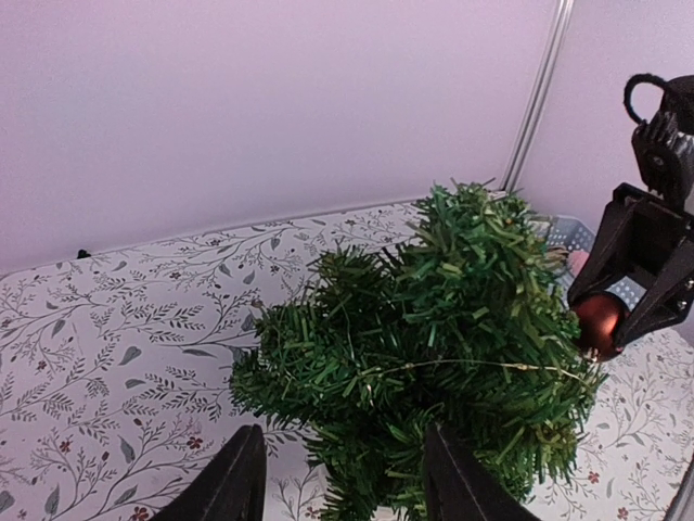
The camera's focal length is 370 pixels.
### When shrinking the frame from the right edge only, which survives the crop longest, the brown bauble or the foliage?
The foliage.

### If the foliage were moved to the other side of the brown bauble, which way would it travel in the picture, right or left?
Right.

